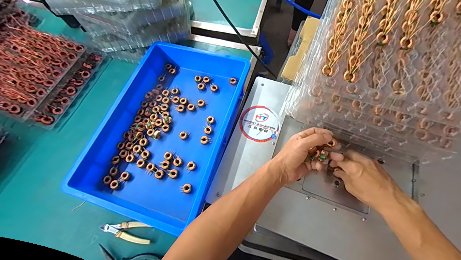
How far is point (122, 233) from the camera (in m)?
0.425
